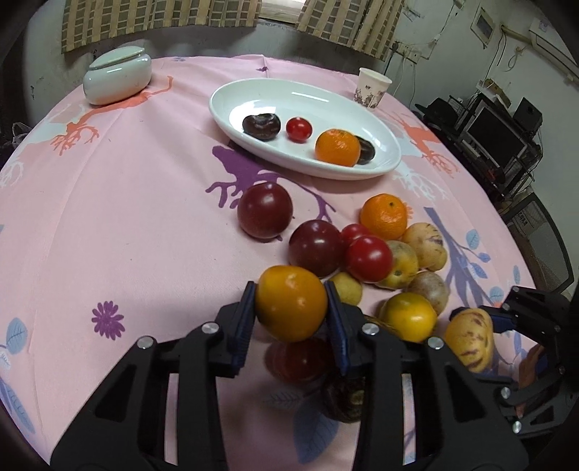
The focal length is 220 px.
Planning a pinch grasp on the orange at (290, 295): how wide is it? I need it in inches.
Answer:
1.4 in or so.
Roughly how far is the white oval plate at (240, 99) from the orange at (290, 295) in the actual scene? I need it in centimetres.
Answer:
About 28.3 cm.
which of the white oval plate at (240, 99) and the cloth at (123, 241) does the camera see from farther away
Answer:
Probably the white oval plate.
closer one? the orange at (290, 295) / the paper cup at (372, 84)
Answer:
It looks like the orange is nearer.
